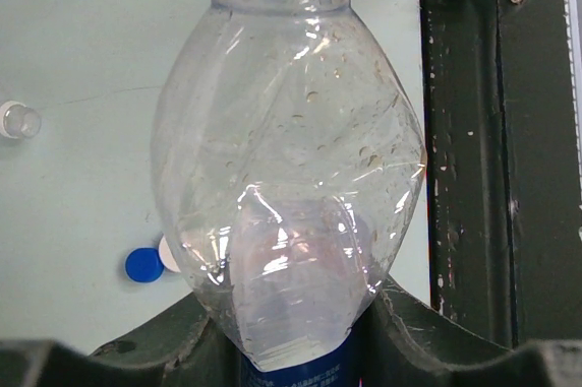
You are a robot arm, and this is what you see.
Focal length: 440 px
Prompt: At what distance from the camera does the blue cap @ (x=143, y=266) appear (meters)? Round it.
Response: 0.37 m.

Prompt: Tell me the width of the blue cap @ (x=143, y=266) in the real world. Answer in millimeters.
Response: 32 mm.

